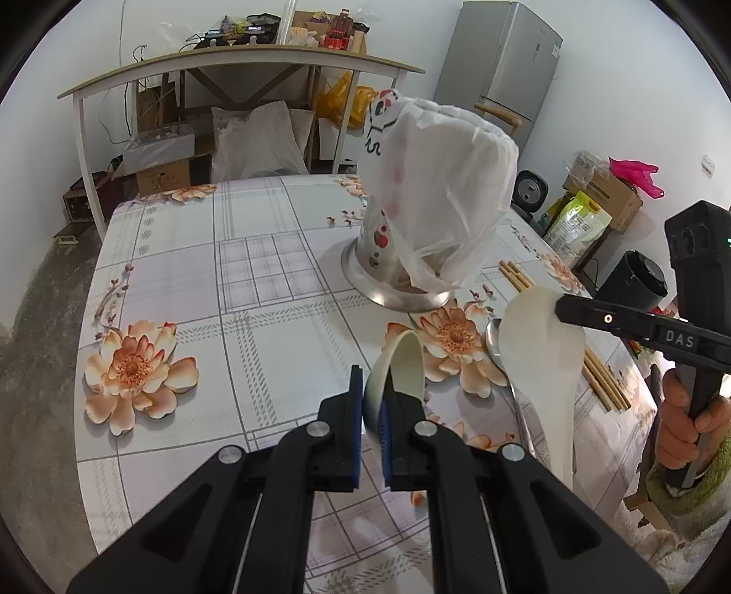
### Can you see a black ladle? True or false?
false

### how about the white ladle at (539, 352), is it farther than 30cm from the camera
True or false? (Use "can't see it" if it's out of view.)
false

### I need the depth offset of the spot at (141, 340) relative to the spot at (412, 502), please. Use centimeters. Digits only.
2.6

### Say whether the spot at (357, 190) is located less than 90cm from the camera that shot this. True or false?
true

